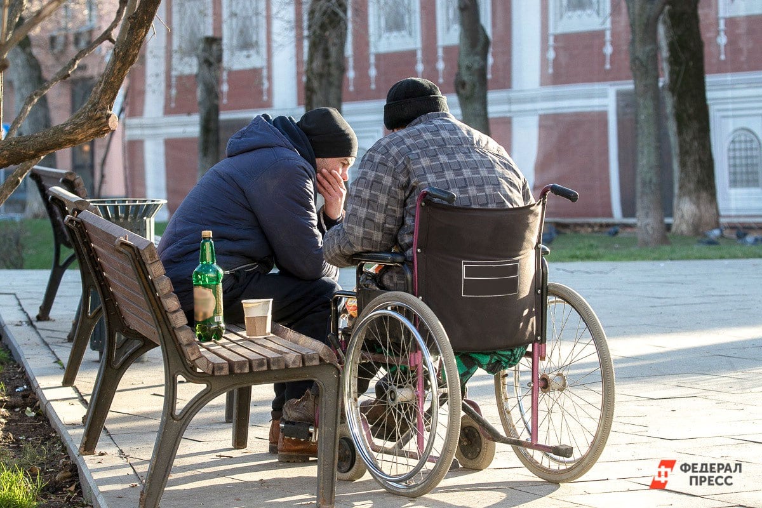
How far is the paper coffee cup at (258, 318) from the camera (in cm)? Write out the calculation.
Edge pixels: (256, 299), (256, 337)
Physical size ≈ 14.1 cm
Apparent size = 337 - 299 = 38 px
Focal length ≈ 1950 px
Depth = focal length · physical size / apparent size = 1950 · 14.1 / 38 = 723.6 cm
